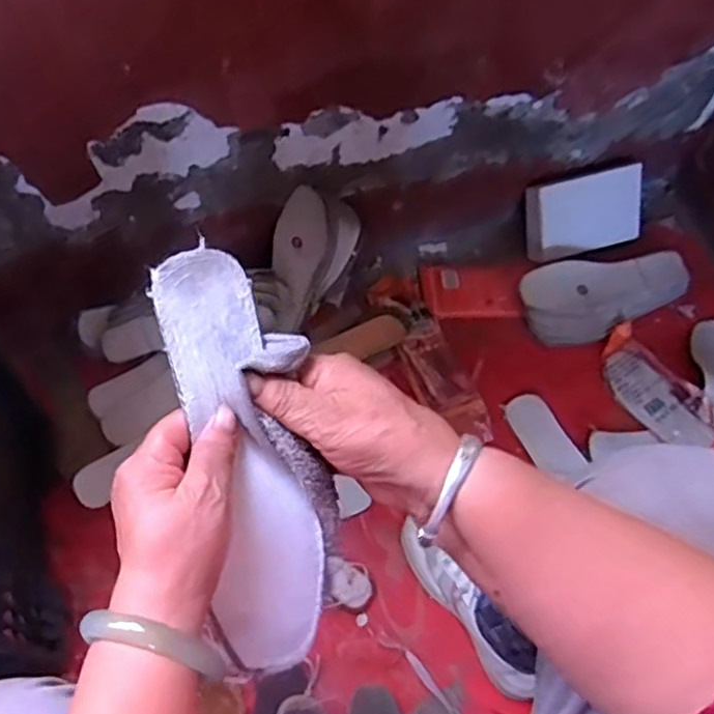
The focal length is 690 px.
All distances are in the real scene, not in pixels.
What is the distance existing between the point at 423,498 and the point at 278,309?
58.6 cm

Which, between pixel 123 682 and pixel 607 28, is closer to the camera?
pixel 123 682

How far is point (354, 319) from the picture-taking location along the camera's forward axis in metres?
0.99

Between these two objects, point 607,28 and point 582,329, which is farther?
point 582,329

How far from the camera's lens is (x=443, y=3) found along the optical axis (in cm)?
75.4

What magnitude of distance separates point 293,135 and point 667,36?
18.06 inches

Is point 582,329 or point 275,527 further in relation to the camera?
point 582,329

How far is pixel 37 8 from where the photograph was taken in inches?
22.68

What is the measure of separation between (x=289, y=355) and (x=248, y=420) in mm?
40

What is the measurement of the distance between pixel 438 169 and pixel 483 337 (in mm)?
229

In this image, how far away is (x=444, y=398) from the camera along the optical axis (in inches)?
36.97

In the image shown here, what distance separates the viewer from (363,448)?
346mm

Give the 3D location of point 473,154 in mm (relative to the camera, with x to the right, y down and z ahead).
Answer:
(136, -247, 965)

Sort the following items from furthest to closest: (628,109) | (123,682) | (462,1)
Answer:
1. (628,109)
2. (462,1)
3. (123,682)

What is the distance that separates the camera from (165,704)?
285 mm

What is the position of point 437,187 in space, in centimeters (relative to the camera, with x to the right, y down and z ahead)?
(9.6, -21.6, 99.2)

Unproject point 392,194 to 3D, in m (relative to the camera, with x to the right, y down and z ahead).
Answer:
(0.036, -0.206, 0.973)

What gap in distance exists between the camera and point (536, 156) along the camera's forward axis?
1024mm

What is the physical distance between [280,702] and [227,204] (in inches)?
23.36

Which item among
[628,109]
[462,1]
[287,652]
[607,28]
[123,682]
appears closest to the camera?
[123,682]

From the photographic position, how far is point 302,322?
98.2 cm

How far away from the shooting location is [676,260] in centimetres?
107.7

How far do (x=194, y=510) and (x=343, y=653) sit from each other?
534 millimetres
